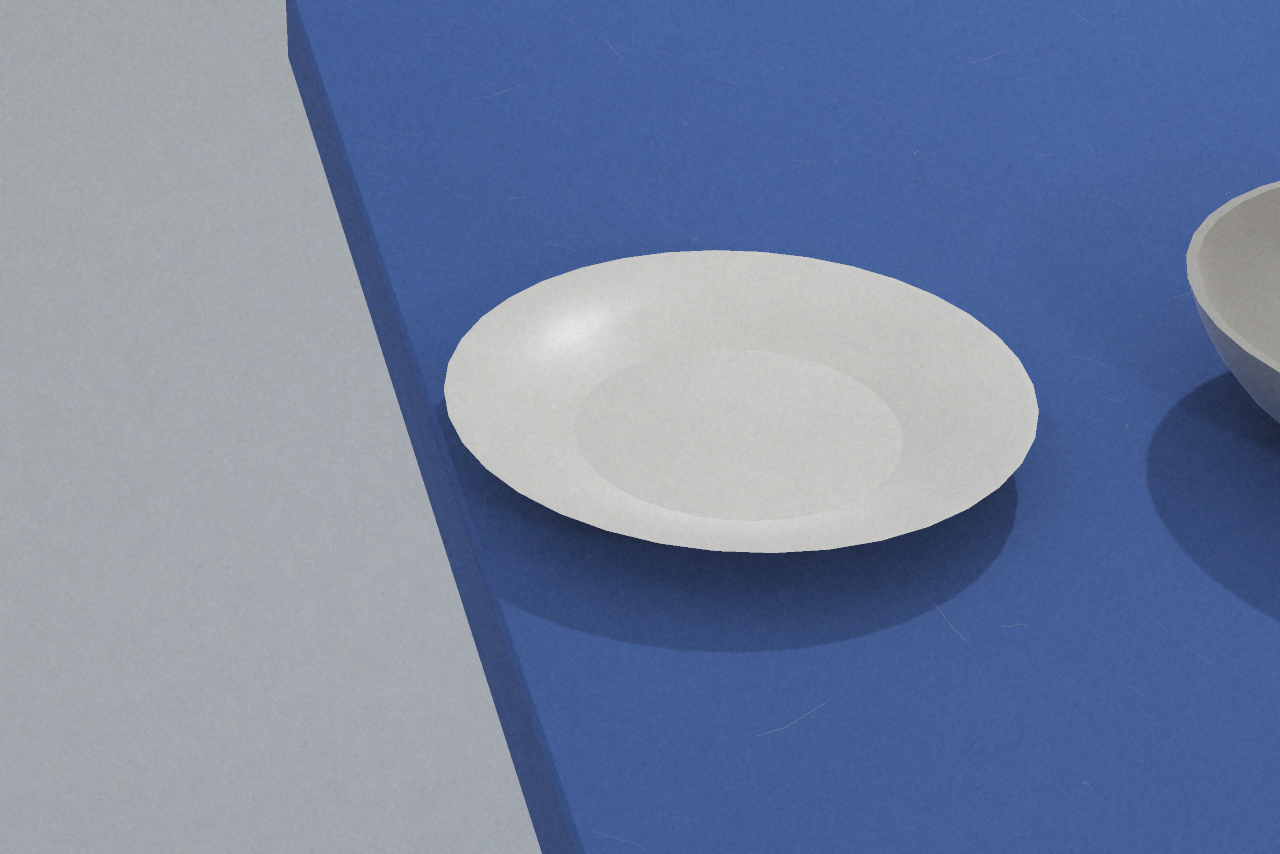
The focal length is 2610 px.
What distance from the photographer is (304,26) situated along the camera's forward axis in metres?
0.920

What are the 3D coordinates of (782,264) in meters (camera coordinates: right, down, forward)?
(0.040, -0.046, 0.740)

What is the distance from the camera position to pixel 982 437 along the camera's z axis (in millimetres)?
668

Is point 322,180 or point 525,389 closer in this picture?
point 525,389

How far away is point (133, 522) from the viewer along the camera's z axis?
178.0 cm

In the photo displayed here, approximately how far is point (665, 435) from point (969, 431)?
0.259 ft

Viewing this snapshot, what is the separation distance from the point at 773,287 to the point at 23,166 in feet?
5.336

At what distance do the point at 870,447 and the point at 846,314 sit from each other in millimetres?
58

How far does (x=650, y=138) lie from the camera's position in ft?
2.785

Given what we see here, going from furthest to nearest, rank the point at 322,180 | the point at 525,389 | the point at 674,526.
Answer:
the point at 322,180 > the point at 525,389 > the point at 674,526

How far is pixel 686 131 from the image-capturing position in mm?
854

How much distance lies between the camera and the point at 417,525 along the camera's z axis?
1.787m

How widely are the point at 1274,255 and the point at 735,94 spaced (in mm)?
218

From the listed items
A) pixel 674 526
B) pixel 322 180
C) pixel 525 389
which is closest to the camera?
pixel 674 526

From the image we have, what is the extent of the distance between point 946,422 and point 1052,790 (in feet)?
0.456

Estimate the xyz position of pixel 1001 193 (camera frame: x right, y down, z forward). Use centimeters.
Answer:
(11.4, -7.4, 82.1)

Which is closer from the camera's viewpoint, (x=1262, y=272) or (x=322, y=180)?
(x=1262, y=272)

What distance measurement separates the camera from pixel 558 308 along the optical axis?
0.719m

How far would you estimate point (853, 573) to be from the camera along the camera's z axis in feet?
2.092

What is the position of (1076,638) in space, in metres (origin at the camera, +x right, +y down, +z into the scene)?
(0.103, 0.050, 0.617)

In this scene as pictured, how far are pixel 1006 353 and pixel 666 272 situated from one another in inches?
3.99

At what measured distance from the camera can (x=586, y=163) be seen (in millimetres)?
831
